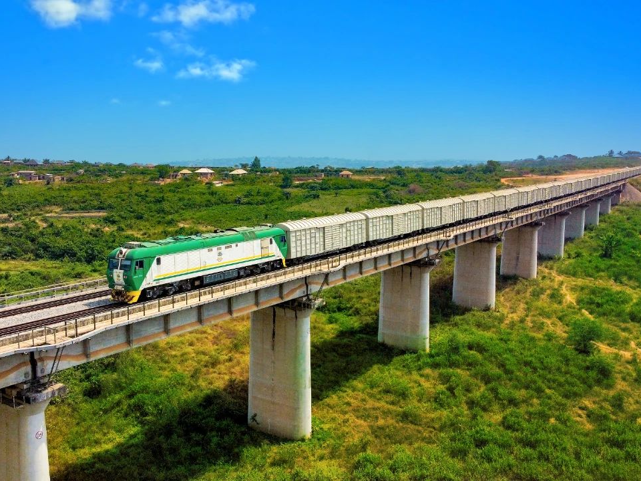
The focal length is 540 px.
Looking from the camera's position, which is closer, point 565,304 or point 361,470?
point 361,470

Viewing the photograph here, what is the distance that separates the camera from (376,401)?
3466cm

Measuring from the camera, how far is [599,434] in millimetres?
30874

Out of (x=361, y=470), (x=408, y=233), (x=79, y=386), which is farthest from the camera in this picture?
(x=408, y=233)

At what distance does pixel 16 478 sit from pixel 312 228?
21.4 metres

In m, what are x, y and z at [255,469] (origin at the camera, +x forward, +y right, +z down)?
(26.75, -3.28, 11.48)

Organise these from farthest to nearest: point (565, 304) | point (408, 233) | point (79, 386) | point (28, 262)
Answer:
point (28, 262), point (565, 304), point (408, 233), point (79, 386)

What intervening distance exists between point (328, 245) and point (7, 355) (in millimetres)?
22505

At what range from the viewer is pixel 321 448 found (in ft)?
95.9

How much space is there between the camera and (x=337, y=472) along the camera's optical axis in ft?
86.1

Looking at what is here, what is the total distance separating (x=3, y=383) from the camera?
58.9 ft

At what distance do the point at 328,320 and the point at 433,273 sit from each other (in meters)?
17.8

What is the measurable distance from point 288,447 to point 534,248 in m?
43.1

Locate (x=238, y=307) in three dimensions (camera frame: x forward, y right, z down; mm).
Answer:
(27039, -4201, 3414)

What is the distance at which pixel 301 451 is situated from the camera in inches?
1133

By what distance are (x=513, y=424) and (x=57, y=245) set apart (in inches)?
2634

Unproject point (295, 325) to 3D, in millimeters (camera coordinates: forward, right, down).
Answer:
(30047, -1423, 4742)

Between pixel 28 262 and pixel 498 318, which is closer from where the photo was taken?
pixel 498 318

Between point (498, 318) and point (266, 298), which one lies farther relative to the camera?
point (498, 318)

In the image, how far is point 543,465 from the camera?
2739 cm

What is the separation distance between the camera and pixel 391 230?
139 feet

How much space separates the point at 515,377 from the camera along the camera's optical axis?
3801 centimetres

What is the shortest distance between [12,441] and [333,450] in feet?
52.7
